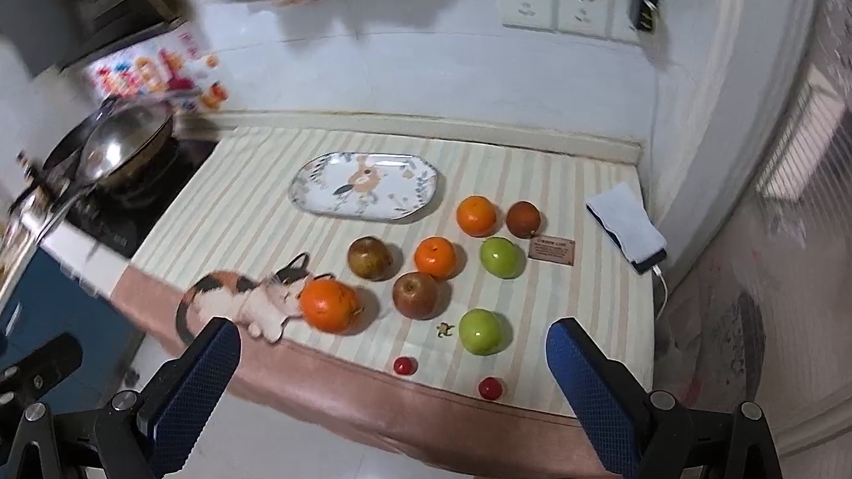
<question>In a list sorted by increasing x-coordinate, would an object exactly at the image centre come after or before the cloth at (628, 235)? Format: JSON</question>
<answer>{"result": "before"}</answer>
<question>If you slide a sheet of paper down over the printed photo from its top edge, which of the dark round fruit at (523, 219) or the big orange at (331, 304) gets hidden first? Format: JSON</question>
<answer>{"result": "the dark round fruit"}</answer>
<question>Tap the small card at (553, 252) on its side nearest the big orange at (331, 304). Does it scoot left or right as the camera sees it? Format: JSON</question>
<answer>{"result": "right"}</answer>
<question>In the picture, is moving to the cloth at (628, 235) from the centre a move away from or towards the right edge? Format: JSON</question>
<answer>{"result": "towards"}</answer>
